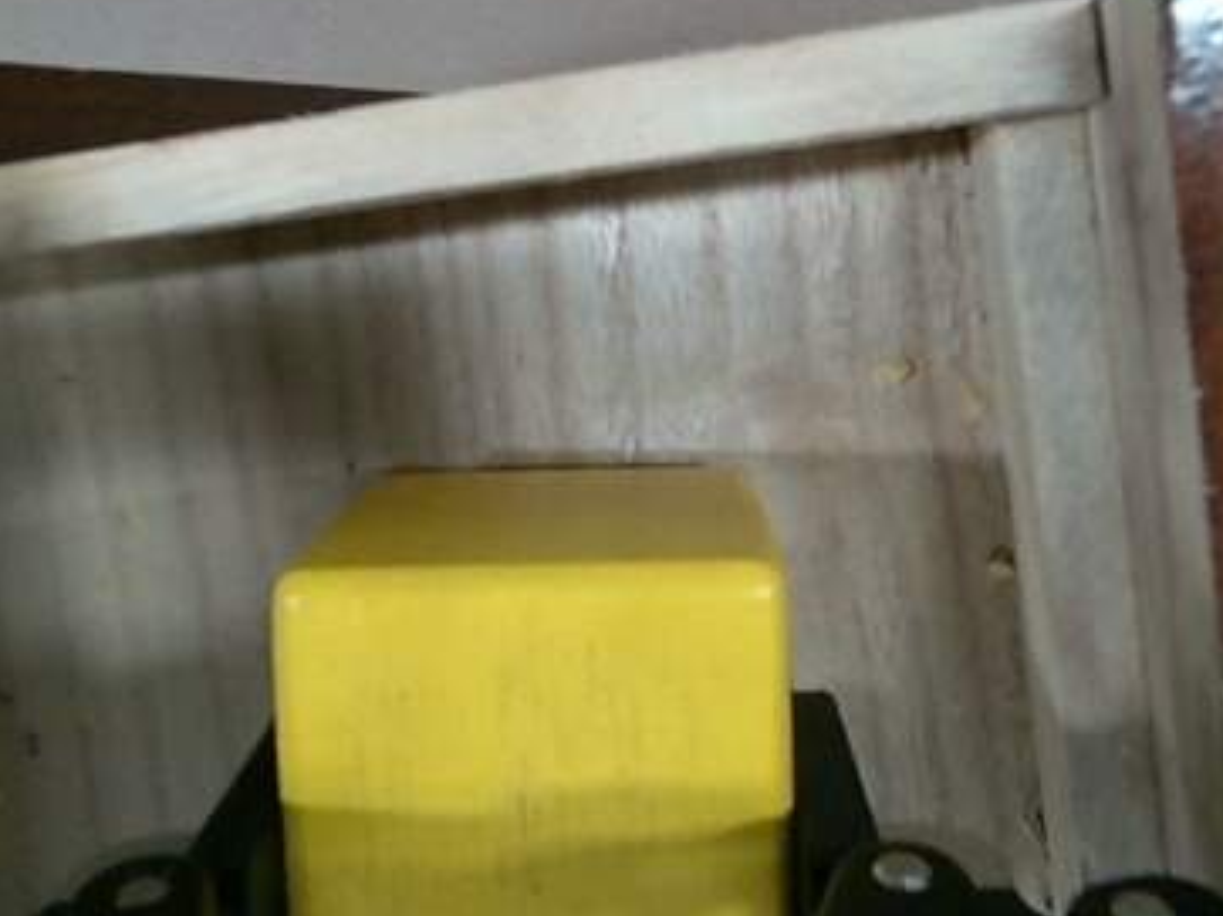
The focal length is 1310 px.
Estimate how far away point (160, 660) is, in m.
0.170
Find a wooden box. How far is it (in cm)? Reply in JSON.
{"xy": [961, 275], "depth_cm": 15.7}
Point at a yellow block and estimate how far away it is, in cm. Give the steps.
Pixel: (535, 694)
Edges: (280, 773), (787, 761)
Apparent span = √((787 - 280)² + (773 - 761)²) = 507 px
True span ≈ 5.0 cm
Distance = focal length × true span / apparent span = 1310 × 5.0 / 507 = 12.9 cm
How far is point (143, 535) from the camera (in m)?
0.169
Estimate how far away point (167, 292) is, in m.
0.165
